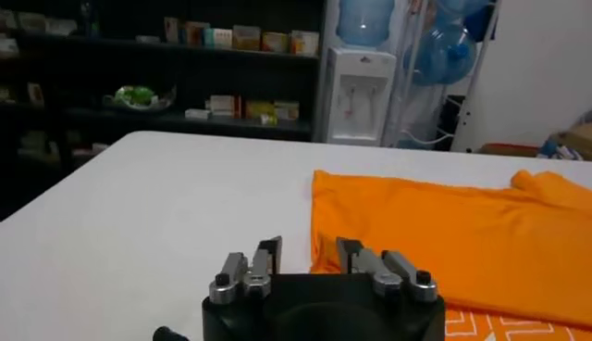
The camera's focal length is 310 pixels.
- Which is the more faraway one, the surface at column 494, row 83 or the shirt at column 444, row 222?
(A) the shirt at column 444, row 222 (B) the surface at column 494, row 83
- B
- Depth to the surface at column 563, row 107, please.
(A) 3.649 m (B) 6.876 m (C) 1.937 m
- C
- From where this photo was taken, how far away is the surface at column 310, row 246?
(A) 0.332 m (B) 0.089 m (C) 0.046 m (D) 0.172 m
- A
- How much farther into the scene does the surface at column 548, row 202 lie than the surface at column 61, row 212?
(A) 0.046 m (B) 0.095 m
- B
- Range to the surface at column 302, row 197?
(A) 0.420 m (B) 0.813 m
- A
- How distant is the shirt at column 444, row 222 from the surface at column 61, row 212?
(A) 0.752 m (B) 0.286 m (C) 0.463 m (D) 1.220 m
- C
- Estimate depth: the surface at column 104, row 257.
(A) 0.573 m (B) 0.153 m (C) 0.079 m (D) 0.297 m
- D
